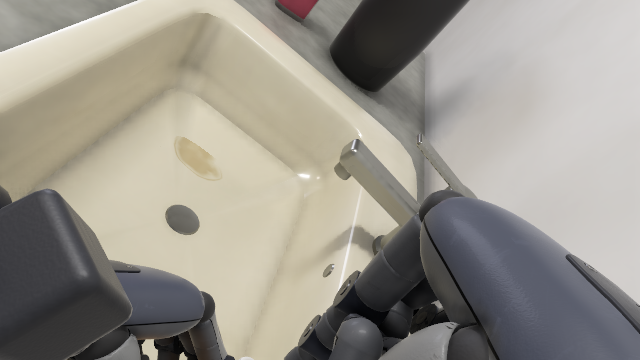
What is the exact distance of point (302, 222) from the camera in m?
0.725

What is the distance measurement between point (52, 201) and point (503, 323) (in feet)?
0.293

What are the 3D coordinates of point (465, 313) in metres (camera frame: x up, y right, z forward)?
(-0.029, 0.031, 0.099)

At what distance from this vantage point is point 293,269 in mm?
628

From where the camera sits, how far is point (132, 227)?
0.540 m

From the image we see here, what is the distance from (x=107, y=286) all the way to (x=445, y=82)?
3.691ft

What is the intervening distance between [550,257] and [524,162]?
56.0 centimetres

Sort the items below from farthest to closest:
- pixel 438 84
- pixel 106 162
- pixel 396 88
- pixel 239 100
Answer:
pixel 438 84, pixel 396 88, pixel 239 100, pixel 106 162

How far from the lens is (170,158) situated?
64.9 cm

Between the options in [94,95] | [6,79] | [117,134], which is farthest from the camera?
[117,134]

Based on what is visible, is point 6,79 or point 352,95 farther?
point 352,95

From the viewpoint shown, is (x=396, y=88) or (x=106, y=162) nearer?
(x=106, y=162)

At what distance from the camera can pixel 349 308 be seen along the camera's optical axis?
158 millimetres

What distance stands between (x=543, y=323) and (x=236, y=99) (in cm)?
74.9

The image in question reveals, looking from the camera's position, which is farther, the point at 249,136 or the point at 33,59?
the point at 249,136

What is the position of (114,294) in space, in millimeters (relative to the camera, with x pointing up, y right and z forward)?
(-22, -40, 88)

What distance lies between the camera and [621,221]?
419 mm

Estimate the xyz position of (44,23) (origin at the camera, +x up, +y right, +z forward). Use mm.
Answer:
(161, -284, 472)

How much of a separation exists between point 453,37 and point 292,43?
0.677 meters

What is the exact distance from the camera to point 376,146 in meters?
0.784

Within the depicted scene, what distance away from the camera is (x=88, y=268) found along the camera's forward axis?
81mm

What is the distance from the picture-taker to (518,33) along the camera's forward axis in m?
0.935

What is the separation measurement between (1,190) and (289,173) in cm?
64.7
